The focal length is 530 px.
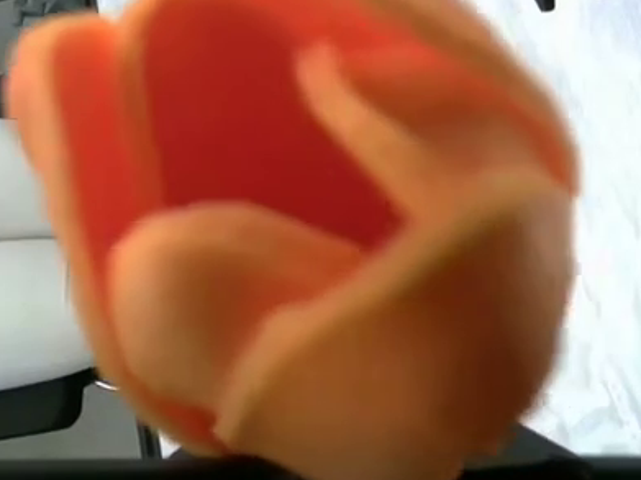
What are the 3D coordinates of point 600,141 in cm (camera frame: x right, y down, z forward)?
(21.8, -7.6, 42.7)

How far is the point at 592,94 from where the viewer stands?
43.7 cm

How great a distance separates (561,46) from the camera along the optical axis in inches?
17.76

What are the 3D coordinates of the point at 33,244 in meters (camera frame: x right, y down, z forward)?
(-0.377, 0.006, 0.670)

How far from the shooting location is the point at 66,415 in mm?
660

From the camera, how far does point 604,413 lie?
1.254 feet

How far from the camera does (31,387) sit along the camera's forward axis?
663mm

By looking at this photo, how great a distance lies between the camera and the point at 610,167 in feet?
1.382

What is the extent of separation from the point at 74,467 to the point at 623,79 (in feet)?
1.627

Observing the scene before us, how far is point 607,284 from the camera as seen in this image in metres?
0.402

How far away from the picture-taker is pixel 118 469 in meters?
0.034

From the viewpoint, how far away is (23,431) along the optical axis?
0.650 meters

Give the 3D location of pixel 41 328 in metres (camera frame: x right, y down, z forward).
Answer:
(-0.342, 0.108, 0.623)

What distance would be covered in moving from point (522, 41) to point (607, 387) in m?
0.284

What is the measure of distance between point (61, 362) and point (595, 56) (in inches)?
25.85
